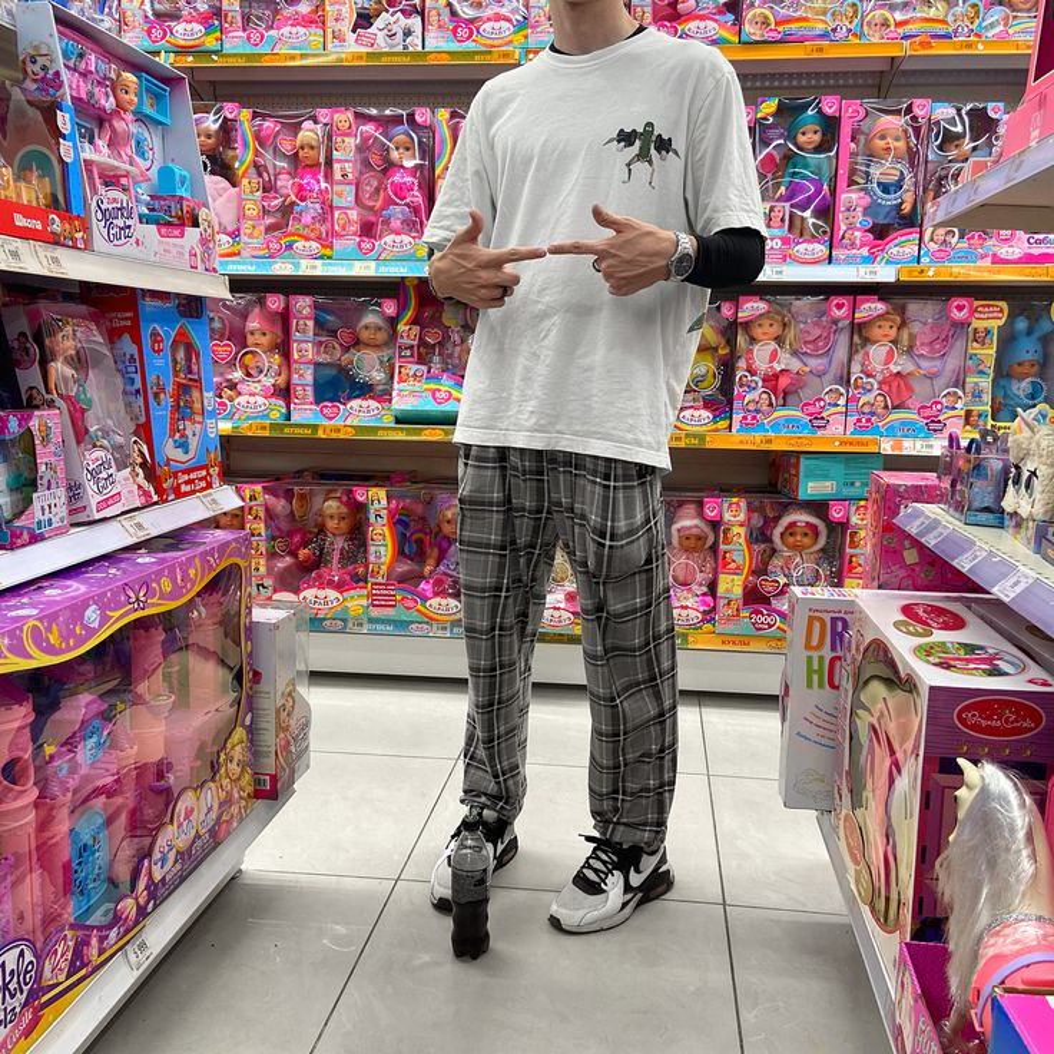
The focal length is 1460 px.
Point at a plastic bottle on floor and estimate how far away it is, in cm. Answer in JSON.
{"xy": [470, 891], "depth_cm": 250.6}
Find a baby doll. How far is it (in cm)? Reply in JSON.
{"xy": [806, 172], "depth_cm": 358.5}
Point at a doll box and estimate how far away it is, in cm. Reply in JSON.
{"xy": [811, 695], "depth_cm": 259.8}
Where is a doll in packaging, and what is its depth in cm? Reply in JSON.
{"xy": [880, 182], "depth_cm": 356.8}
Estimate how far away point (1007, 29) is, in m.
3.531
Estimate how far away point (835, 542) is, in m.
3.802
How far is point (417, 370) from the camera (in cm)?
379.0
